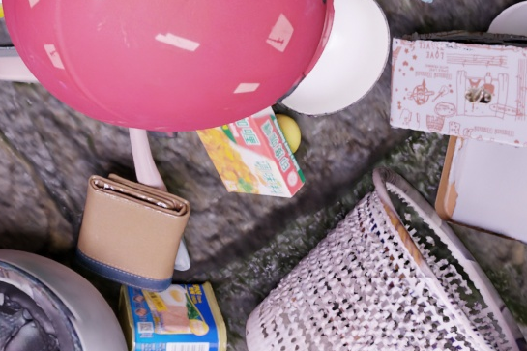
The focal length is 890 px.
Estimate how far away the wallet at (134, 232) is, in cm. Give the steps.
Endpoints: (81, 220), (179, 246)
Physical size: about 8.7 cm
Size in pixels = sqrt((179 - 81)^2 + (246 - 220)^2) = 101 px
Distance = focal length * physical size / size in pixels = 890 * 8.7 / 101 = 76.7 cm
